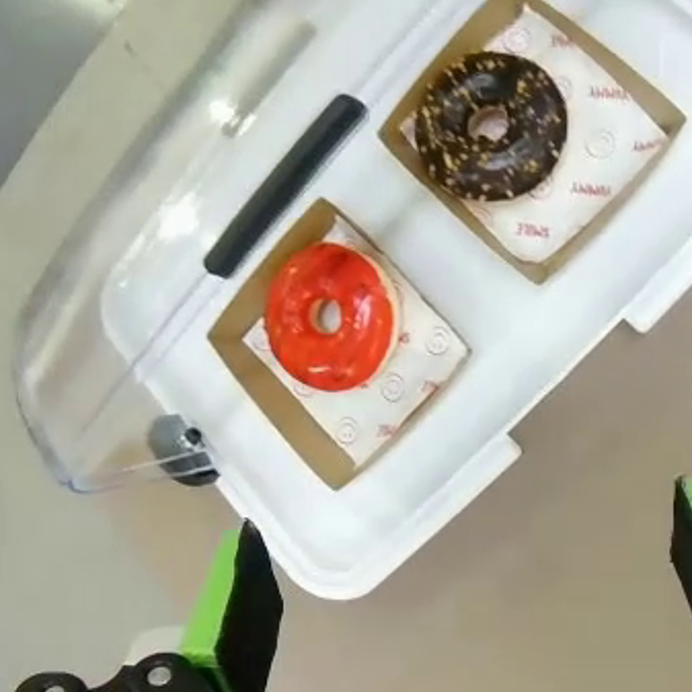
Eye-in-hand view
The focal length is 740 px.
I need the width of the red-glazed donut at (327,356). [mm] I'd estimate 88 mm.
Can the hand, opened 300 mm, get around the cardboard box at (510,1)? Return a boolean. True
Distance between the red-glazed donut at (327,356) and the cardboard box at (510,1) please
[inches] They're about 10 in apart.
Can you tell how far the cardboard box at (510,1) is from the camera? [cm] Estimated at 43 cm.
